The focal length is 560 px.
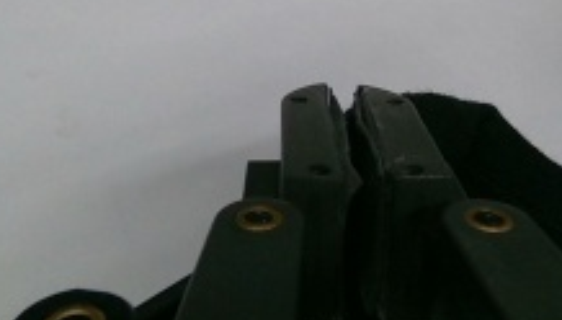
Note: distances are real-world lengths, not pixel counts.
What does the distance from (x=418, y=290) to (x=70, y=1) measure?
0.469ft

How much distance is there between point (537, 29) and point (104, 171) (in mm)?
161

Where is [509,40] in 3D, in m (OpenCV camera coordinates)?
(0.083, -0.044, 0.198)

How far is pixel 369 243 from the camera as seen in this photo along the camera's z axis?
9.0 cm

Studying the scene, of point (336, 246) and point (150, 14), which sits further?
point (150, 14)

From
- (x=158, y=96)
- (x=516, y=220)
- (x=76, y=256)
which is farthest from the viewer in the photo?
(x=158, y=96)

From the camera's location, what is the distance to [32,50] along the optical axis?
0.539 ft

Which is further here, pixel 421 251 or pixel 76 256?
pixel 76 256

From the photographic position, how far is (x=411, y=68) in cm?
18.4

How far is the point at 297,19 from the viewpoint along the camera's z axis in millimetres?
186

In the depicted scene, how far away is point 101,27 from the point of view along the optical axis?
17.2cm

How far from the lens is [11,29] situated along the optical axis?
0.166 m

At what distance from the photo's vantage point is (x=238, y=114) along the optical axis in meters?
0.166

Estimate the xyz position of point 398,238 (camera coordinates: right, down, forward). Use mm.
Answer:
(17, 12, 83)

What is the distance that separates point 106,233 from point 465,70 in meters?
0.126

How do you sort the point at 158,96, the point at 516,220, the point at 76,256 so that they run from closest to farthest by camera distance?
1. the point at 516,220
2. the point at 76,256
3. the point at 158,96

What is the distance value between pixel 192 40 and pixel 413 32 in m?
0.077

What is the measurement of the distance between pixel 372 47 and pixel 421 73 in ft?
0.061

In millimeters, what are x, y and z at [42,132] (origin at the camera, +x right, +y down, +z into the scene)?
(-65, -8, 153)

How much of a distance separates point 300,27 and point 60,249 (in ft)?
0.328

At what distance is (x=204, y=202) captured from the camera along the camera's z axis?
152 mm

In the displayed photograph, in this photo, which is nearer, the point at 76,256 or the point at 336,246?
the point at 336,246

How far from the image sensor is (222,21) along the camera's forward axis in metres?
0.180
